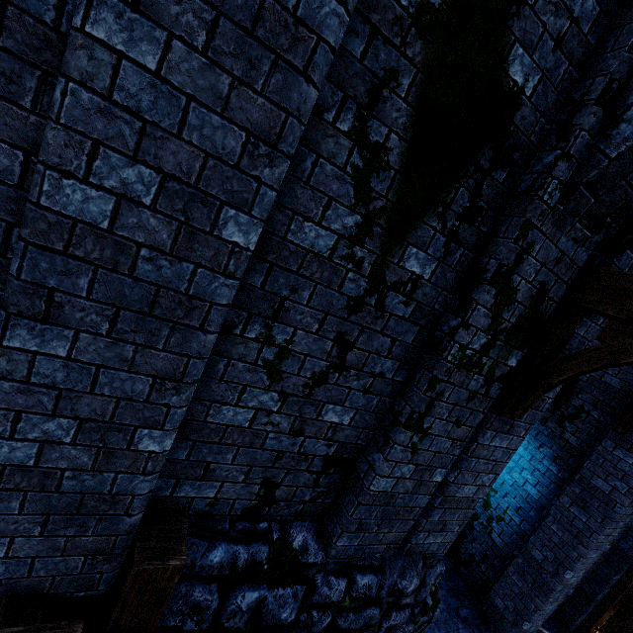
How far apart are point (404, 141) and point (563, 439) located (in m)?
8.26

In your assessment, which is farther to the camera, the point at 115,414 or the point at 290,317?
the point at 290,317

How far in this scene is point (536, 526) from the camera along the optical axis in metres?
7.23

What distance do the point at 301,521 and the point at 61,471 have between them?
2.32 meters

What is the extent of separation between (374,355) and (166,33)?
2462mm

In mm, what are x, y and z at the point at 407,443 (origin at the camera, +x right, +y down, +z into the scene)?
(872, 1212, 3018)

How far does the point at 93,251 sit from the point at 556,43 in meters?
3.44

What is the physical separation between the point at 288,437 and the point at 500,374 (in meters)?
2.15

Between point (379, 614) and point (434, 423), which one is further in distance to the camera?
point (379, 614)

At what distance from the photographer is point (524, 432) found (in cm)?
370

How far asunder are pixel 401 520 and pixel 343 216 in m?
3.28

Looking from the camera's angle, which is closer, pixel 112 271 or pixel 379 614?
pixel 112 271

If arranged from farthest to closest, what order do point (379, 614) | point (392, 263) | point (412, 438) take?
point (379, 614), point (412, 438), point (392, 263)

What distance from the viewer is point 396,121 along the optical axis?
215 cm

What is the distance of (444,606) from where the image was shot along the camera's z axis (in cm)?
721

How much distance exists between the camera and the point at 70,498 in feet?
6.66

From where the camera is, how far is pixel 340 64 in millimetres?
1912

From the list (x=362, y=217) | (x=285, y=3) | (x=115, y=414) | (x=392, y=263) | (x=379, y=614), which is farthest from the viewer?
(x=379, y=614)

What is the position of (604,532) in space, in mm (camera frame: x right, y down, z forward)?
(5601, 4198, 6148)

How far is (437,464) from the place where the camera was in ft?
10.9

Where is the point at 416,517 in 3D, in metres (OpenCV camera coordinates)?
(1.13, 2.27, 3.57)

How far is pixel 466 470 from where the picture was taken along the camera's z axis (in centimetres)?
356

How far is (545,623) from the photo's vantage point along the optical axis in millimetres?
8070
